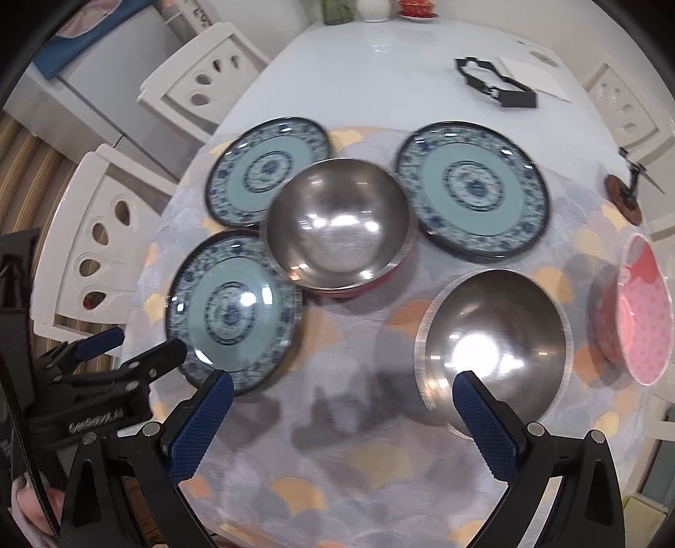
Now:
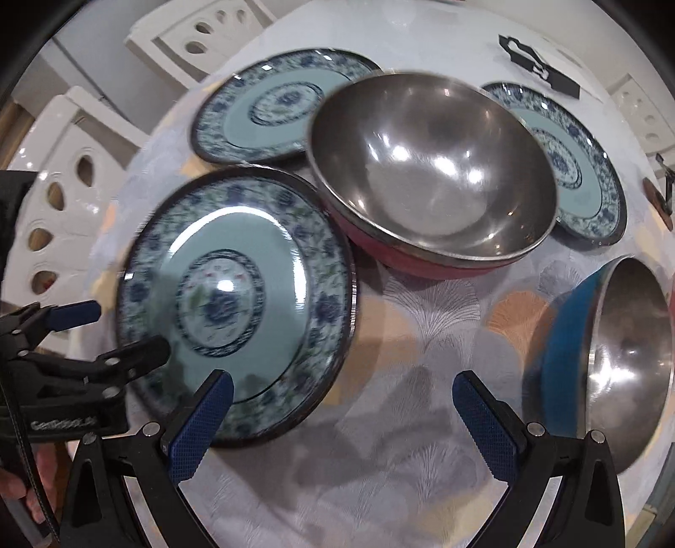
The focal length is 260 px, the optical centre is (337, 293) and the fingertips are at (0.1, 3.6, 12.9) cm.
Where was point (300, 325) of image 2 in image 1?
[273, 325]
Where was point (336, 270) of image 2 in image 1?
[293, 294]
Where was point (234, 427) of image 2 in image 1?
[239, 384]
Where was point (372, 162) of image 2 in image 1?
[305, 232]
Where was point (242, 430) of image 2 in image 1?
[243, 385]
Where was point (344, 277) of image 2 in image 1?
[297, 297]
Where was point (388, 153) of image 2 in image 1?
[315, 224]
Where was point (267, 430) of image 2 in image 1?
[255, 385]
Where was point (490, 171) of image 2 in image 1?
[384, 218]
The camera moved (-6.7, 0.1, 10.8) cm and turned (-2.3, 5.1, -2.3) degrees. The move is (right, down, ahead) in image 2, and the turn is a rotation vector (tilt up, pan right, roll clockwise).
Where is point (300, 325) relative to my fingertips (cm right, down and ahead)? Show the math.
Same point in image 1: (273, 325)
Lens distortion: small
Without the rotation = (273, 325) rotated by (2.3, -5.1, 2.3) degrees = (247, 312)
Disparity in x = 247 − 300 = -53 px
Pixels from centre = 247 − 337 = -90 px
Depth = (focal length × move right − pixels from centre × move ahead) ÷ disparity = (260 × (-6.7) − (-90) × 10.8) ÷ (-53) = (-1742 − (-972)) ÷ (-53) = -770 ÷ (-53) = 14.5 cm
Right of the camera = (x − centre x) × depth ÷ focal length = (300 − 337) × 14.5 ÷ 260 = -2.1 cm
Down from the camera = (y − centre y) × depth ÷ focal length = (325 − 293) × 14.5 ÷ 260 = 1.8 cm
From the fingertips = (right, down, depth) − fingertips = (-2.1, 1.8, 14.5) − (0.1, 3.6, 12.9) = (-2.2, -1.8, 1.6) cm
Is that point where the fingertips would close? no
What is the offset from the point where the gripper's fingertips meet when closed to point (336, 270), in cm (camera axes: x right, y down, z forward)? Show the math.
Same point in image 1: (293, 294)
Lens distortion: small
Without the rotation = (293, 294) rotated by (2.3, -5.1, 2.3) degrees = (269, 281)
Disparity in x = 269 − 336 = -67 px
Pixels from centre = 269 − 337 = -68 px
Depth = (focal length × move right − pixels from centre × move ahead) ÷ disparity = (260 × (-6.7) − (-68) × 10.8) ÷ (-67) = (-1742 − (-734.4)) ÷ (-67) = -1007.6 ÷ (-67) = 15.0 cm
Right of the camera = (x − centre x) × depth ÷ focal length = (336 − 337) × 15.0 ÷ 260 = -0.1 cm
Down from the camera = (y − centre y) × depth ÷ focal length = (270 − 293) × 15.0 ÷ 260 = -1.3 cm
From the fingertips = (right, down, depth) − fingertips = (-0.1, -1.3, 15.0) − (0.1, 3.6, 12.9) = (-0.2, -4.9, 2.1) cm
Is that point where the fingertips would close? no
